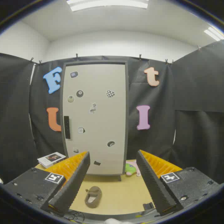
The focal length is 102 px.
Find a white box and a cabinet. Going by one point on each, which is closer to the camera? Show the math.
White box: pixel (51, 159), depth ~ 72.3 cm
Cabinet: pixel (94, 119), depth ~ 56.1 cm
Comparison: 56.1 < 72.3
Closer: cabinet
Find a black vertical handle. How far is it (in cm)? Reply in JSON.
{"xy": [67, 127], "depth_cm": 55.1}
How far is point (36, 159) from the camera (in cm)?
95.9
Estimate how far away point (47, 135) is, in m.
1.009
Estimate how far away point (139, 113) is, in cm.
118.1
